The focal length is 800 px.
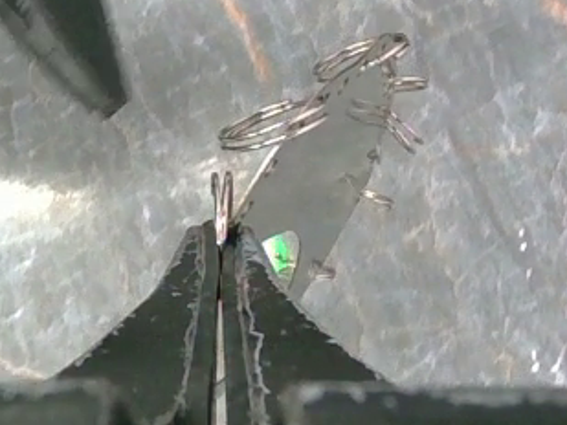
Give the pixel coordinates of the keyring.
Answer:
(322, 160)

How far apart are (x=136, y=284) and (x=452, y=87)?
0.653 feet

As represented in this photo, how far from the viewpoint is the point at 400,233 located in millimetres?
420

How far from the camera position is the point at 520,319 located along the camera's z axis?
0.417m

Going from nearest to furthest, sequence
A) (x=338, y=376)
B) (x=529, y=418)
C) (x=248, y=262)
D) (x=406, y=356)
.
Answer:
(x=529, y=418), (x=338, y=376), (x=248, y=262), (x=406, y=356)

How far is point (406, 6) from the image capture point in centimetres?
43.8

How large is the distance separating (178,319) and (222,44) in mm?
350

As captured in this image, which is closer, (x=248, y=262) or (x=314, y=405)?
(x=314, y=405)

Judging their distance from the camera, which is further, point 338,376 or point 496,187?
point 496,187

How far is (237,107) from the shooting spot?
1.397 ft

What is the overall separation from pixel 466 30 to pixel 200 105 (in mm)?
152

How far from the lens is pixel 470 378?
1.351 ft

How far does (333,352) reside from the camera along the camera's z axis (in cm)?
8.9

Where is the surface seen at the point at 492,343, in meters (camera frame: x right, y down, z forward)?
(0.105, 0.065, 0.415)

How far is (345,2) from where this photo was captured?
1.433ft

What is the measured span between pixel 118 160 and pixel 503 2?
22.9 cm

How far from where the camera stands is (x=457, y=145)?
0.428m

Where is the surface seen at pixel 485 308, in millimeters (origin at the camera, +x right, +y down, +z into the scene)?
(102, 48, 417)
